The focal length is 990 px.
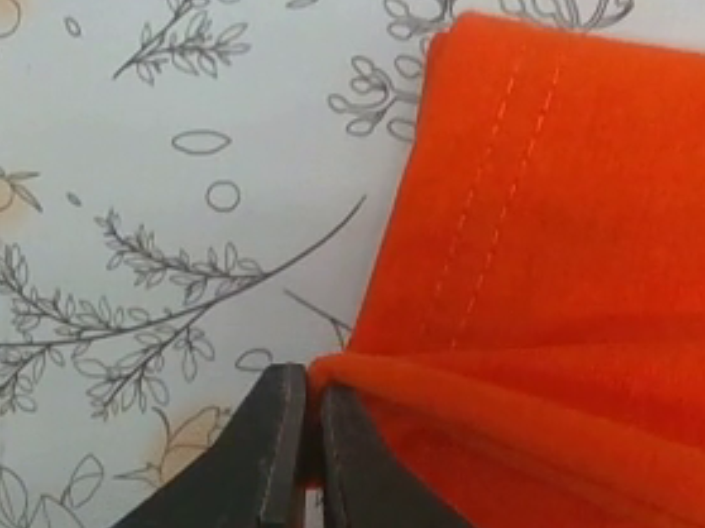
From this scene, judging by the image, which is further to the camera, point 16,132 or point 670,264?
point 16,132

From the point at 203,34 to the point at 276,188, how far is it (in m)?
0.033

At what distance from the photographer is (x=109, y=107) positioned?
0.188 meters

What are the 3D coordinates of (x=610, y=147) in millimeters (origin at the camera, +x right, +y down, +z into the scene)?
(41, -18, 159)

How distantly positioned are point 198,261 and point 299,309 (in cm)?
2.1

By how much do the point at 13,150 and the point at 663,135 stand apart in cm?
12.0

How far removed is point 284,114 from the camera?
7.01 inches

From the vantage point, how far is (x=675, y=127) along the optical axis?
15.7 centimetres

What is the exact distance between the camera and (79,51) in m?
0.191

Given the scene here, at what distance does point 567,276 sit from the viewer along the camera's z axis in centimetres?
16.0

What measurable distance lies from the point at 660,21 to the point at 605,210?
33 mm

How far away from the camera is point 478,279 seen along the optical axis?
164mm

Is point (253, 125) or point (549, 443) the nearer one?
point (549, 443)

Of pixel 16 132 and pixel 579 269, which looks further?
pixel 16 132

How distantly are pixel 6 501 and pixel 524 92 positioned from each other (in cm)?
12.1

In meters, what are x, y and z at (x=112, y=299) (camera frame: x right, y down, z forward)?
(-0.045, 0.007, 0.183)

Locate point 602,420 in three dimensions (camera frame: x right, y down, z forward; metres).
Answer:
(0.039, 0.024, 0.156)

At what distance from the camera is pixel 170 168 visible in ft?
0.600

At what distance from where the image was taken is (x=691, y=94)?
157 millimetres

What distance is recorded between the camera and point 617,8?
0.540 feet

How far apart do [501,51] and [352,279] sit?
4.5 cm
